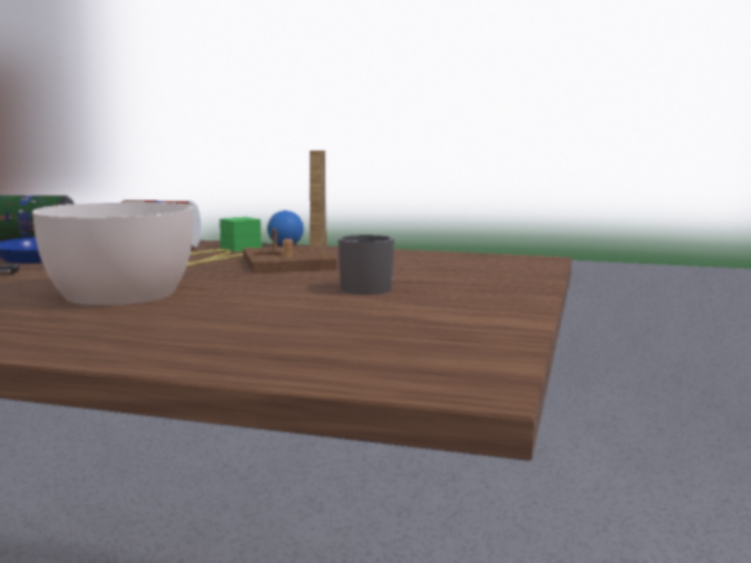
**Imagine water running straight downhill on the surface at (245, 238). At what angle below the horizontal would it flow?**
90°

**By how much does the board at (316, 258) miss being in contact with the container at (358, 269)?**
9.9 centimetres

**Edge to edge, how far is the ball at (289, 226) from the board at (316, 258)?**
6.9 centimetres

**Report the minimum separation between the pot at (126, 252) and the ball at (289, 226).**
26.9 centimetres

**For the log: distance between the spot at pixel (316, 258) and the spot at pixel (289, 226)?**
18.2 centimetres

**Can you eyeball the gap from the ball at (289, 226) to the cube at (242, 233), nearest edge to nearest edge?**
1.3 centimetres

